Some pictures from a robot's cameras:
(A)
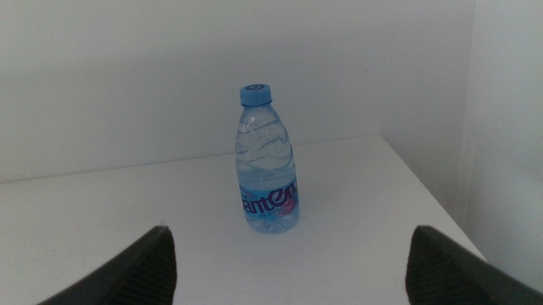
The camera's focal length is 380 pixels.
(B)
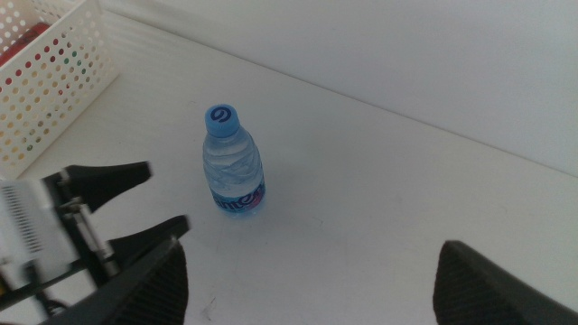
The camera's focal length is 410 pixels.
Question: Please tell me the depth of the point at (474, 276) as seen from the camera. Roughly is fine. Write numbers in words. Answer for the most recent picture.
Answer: ten centimetres

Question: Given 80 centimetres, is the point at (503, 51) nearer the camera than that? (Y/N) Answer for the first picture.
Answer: Y

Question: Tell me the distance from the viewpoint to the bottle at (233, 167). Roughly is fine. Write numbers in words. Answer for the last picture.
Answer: forty-three centimetres

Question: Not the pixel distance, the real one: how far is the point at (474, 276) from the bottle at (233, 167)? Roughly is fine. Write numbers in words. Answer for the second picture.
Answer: thirty-five centimetres

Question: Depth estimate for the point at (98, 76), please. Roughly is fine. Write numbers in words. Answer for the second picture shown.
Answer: sixty-two centimetres

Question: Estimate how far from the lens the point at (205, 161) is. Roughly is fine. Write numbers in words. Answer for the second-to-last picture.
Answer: sixty-four centimetres

